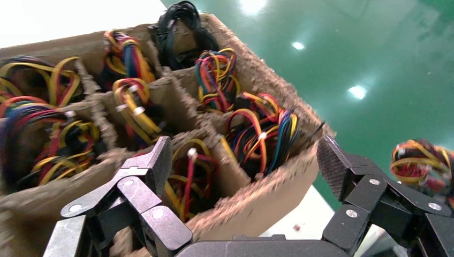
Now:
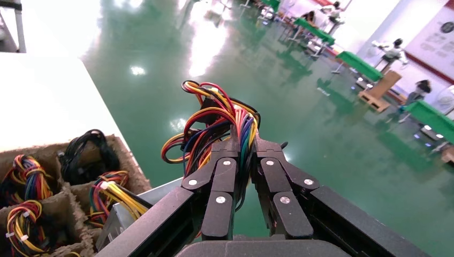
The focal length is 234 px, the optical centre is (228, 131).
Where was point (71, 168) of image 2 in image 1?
[168, 48]
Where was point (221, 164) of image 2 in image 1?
moved
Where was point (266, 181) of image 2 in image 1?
on the gripper
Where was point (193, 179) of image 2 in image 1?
on the gripper
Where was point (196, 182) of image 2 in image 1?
on the gripper
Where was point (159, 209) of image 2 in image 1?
on the gripper
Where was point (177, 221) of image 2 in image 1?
on the gripper
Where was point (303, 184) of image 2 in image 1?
on the gripper
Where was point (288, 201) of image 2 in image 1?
on the gripper
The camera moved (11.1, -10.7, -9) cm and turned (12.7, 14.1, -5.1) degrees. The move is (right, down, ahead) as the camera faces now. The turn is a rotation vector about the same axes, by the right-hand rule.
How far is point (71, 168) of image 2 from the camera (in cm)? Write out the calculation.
In image 1: (168, 48)
Lens distortion: small
With the camera's turn undone = (168, 48) rotated by (-12.7, -14.1, 5.1) degrees = (113, 90)
Disparity in y = 90 - 168 = -78 px
Pixels from centre = 90 - 131 = -41 px
Depth = (focal length · move down - pixels from centre · move ahead) / disparity = (234 · (-10.7) - (-41) · (-9)) / (-78) = (-2503.8 - 369) / (-78) = -2872.8 / (-78) = 36.8 cm
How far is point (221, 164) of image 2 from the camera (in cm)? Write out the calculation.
In image 1: it moved, so can't triangulate
Depth ≈ 11.5 cm
